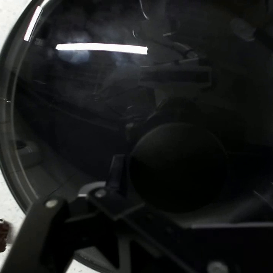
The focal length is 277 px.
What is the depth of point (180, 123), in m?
0.148
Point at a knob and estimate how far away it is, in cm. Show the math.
Pixel: (178, 167)
Opposite edges: (178, 122), (178, 212)
Size in pixels = 212 - 122 = 90 px
Actual size ≈ 4.9 cm
Distance from the camera = focal length * actual size / size in pixels = 277 * 4.9 / 90 = 15.1 cm
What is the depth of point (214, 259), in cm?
7.2
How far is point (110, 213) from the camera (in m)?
0.098
